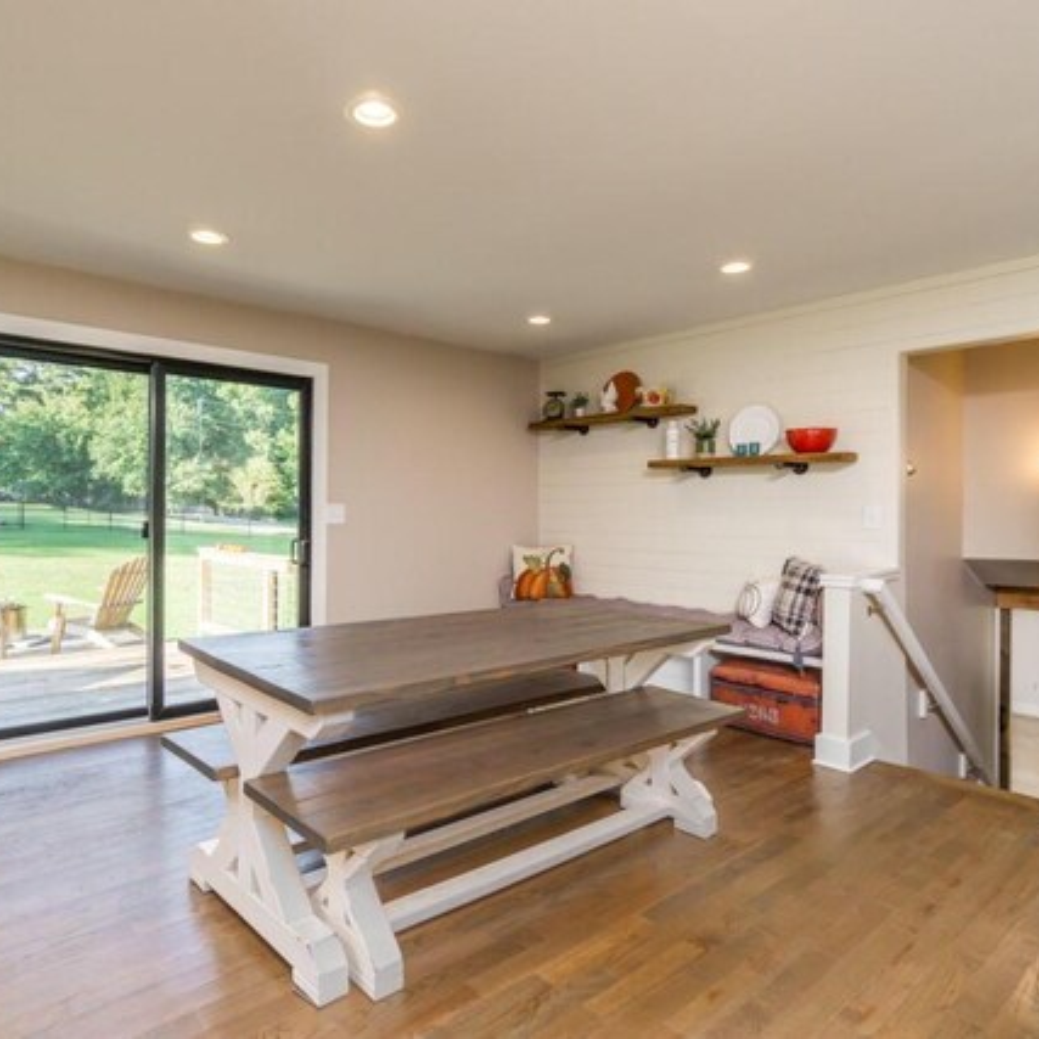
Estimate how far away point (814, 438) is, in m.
4.062
